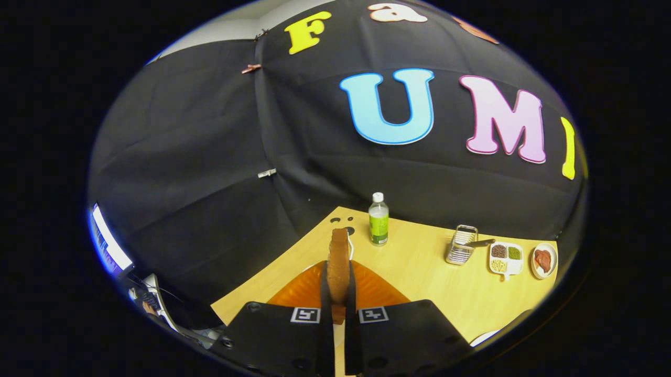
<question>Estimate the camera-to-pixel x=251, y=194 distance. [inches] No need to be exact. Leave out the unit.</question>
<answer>29</answer>
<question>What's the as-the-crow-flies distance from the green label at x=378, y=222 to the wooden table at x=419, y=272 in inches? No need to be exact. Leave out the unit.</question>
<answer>9</answer>
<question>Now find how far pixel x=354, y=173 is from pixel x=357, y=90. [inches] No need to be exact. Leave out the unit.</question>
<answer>16</answer>
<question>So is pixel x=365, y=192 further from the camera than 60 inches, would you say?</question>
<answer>no</answer>
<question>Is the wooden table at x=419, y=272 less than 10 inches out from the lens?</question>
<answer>no</answer>
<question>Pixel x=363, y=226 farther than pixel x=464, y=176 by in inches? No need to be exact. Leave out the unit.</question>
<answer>8</answer>
